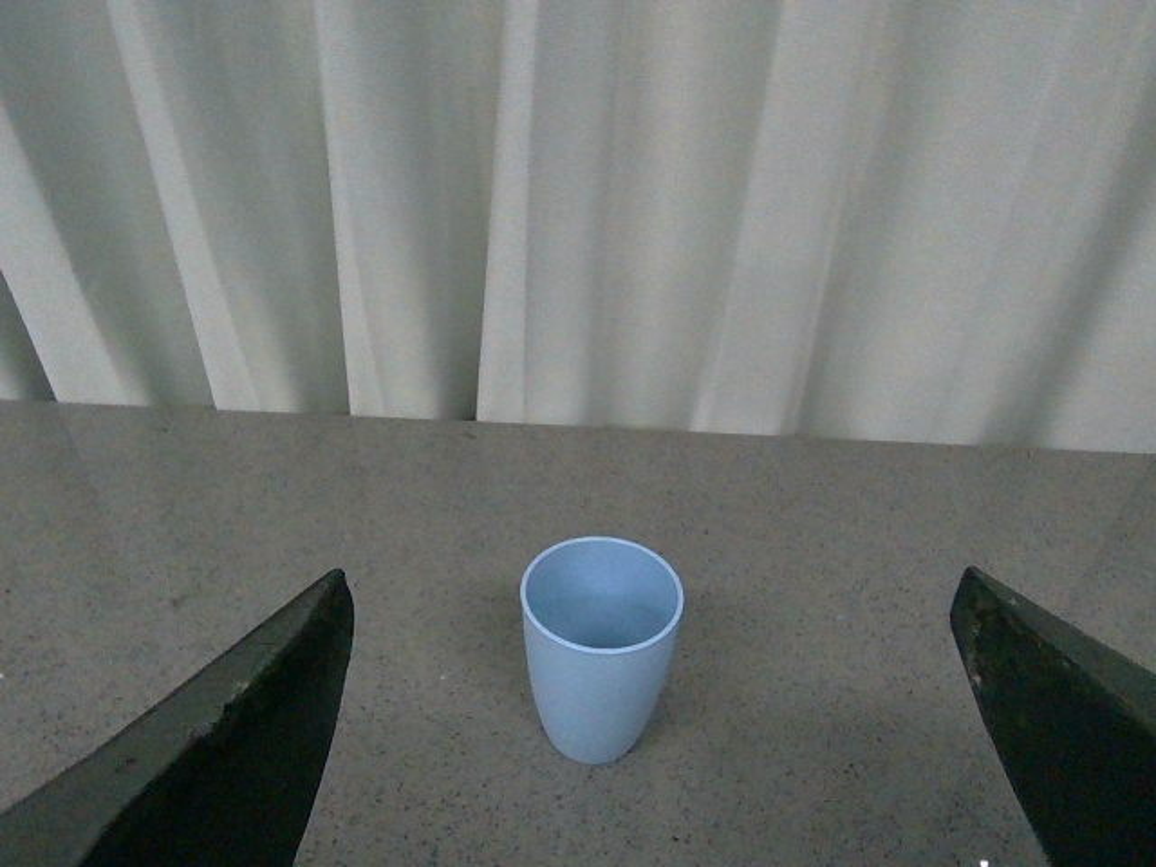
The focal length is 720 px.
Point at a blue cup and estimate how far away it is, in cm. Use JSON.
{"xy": [600, 595], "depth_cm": 39.2}
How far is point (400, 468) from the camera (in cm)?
61.7
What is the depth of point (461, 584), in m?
0.493
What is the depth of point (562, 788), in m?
0.366
